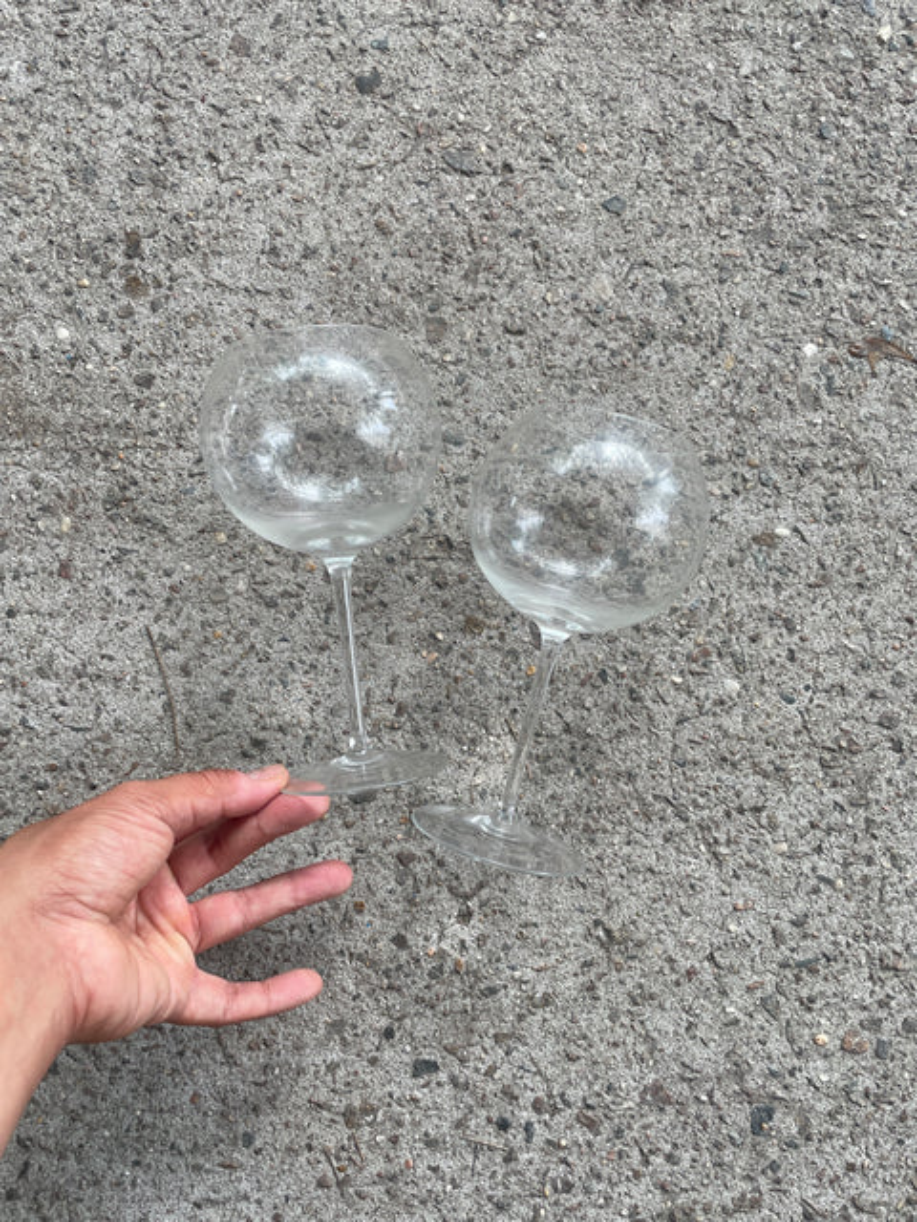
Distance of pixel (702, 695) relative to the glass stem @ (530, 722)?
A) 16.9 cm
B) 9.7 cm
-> B
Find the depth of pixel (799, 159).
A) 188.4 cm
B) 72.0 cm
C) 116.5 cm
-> B
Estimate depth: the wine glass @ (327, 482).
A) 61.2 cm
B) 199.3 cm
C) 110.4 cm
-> A
